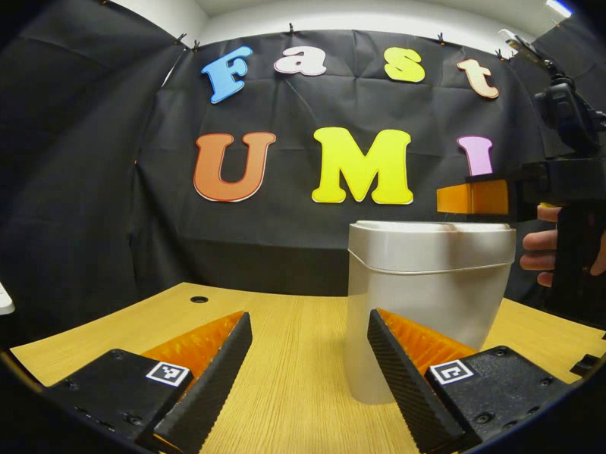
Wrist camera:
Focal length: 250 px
If I'm looking through this camera, how far away is the surface at (414, 173)? I need it in mm. Answer: Around 766mm
If I'm looking through this camera, how far away is the surface at (292, 64)? I need it in mm. Answer: Around 781mm
If I'm looking through this camera, how far away is the surface at (215, 178)? I need it in mm. Answer: Around 783mm
If I'm looking through this camera, how far away is the surface at (407, 284)? I need it in mm. Answer: Around 203mm
If I'm looking through this camera, how far away is the surface at (240, 158)? I need it in mm. Answer: Around 786mm
